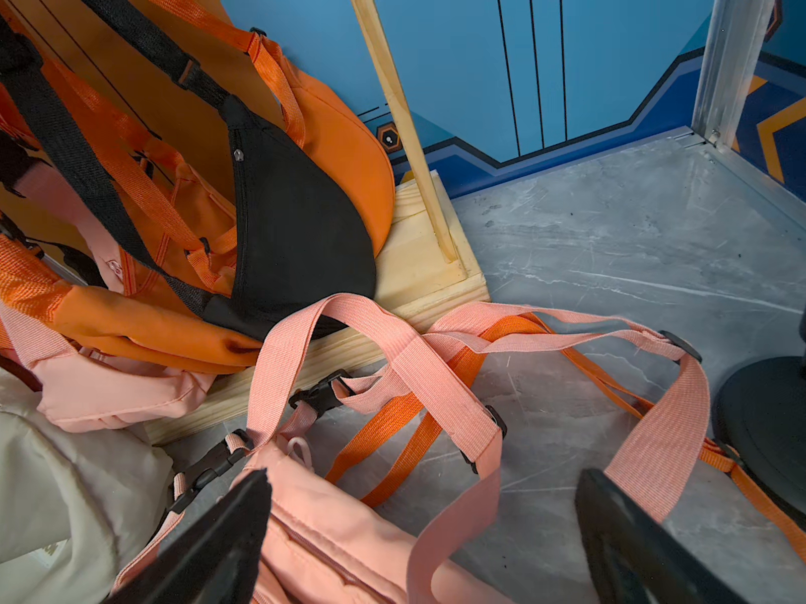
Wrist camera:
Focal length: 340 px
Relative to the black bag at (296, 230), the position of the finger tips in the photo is lower.
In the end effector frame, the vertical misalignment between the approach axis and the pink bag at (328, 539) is 15 cm down.
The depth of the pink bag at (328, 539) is 22 cm.
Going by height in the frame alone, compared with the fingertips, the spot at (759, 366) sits higher.
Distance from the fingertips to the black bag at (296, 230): 38 cm.
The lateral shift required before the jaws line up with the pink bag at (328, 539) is 6 cm left.
